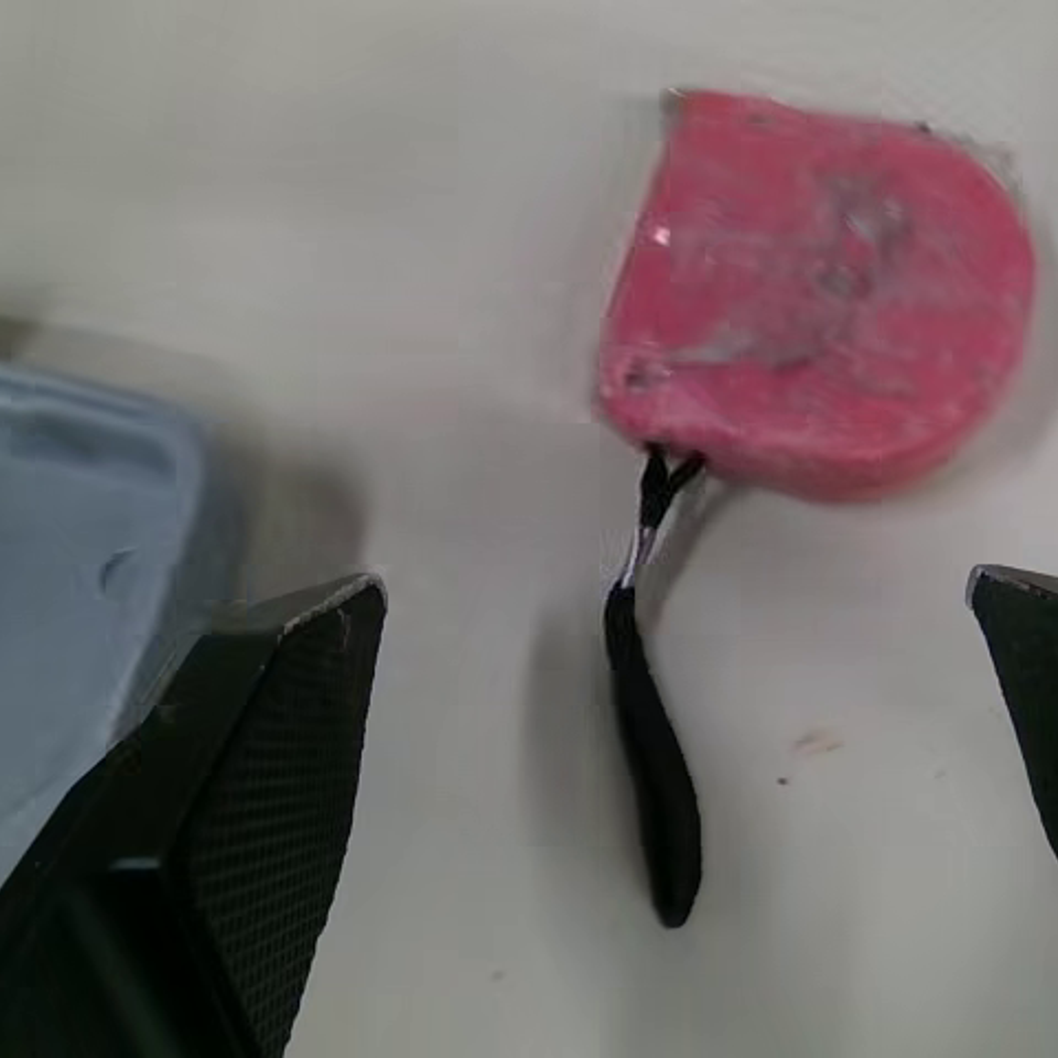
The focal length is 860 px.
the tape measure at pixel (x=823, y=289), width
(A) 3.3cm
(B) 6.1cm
(B)

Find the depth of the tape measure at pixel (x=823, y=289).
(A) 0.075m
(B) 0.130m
(B)

